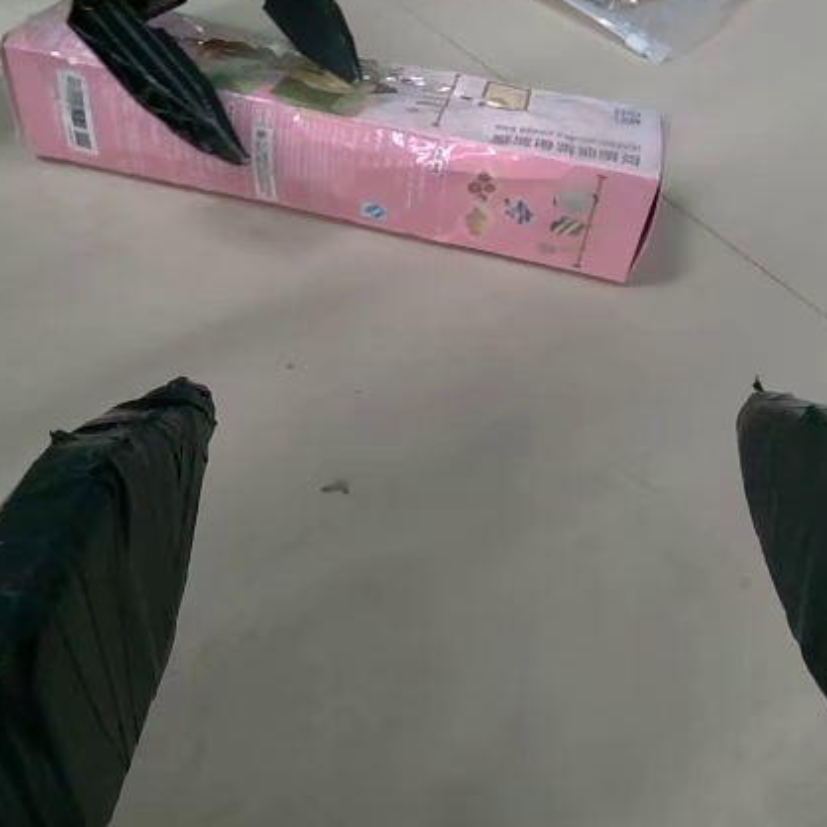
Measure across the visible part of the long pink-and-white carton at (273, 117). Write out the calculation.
Actual size ~ 26.4 cm
Edge pixels: (4, 59), (657, 201)
Size in pixels = sqrt((657 - 4)**2 + (201 - 59)**2) = 668 px
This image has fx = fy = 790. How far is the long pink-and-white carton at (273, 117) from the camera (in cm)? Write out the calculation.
Distance from the camera = focal length * actual size / size in pixels = 790 * 26.4 / 668 = 31.2 cm
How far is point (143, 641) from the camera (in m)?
0.08
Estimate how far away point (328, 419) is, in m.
0.26
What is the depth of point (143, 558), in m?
0.08
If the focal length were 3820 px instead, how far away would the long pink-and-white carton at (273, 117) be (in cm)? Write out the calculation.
Distance from the camera = focal length * actual size / size in pixels = 3820 * 26.4 / 668 = 151.0 cm
